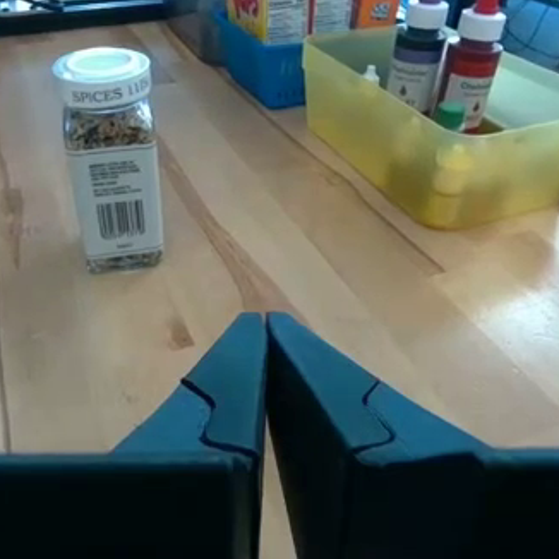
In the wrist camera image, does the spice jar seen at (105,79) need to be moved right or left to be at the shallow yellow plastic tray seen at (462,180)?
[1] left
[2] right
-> 2
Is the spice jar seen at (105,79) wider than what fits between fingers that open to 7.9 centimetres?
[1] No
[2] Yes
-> 1
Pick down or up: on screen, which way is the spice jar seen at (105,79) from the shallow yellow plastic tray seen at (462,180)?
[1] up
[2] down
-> 1
